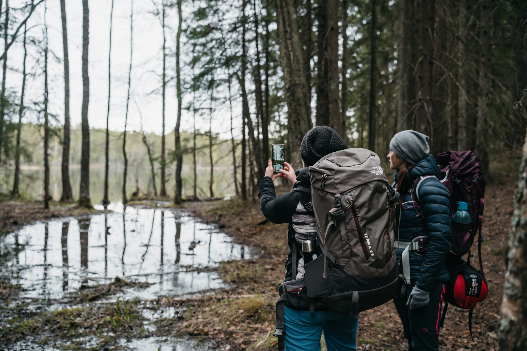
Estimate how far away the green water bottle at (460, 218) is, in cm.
242.2
